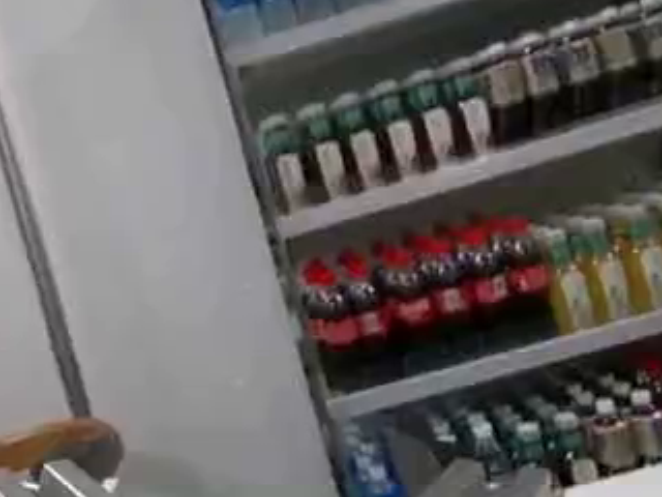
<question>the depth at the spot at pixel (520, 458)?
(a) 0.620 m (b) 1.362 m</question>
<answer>(b) 1.362 m</answer>
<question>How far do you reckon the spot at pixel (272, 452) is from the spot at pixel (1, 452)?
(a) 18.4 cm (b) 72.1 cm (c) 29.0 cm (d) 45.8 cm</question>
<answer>(b) 72.1 cm</answer>
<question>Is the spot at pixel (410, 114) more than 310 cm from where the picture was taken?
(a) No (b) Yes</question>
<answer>(a) No</answer>
